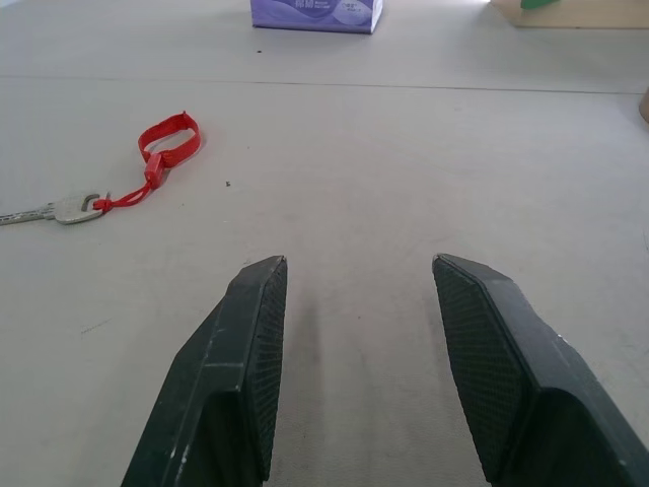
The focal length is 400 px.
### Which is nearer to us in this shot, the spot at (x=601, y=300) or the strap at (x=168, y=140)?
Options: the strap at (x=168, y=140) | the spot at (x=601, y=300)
the spot at (x=601, y=300)

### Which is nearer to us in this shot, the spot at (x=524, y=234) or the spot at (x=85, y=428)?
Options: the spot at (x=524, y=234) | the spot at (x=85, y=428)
the spot at (x=85, y=428)

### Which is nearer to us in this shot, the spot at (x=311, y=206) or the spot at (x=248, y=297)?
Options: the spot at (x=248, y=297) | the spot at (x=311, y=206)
the spot at (x=248, y=297)

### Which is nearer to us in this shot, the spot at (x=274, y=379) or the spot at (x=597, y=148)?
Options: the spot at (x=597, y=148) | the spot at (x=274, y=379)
the spot at (x=274, y=379)

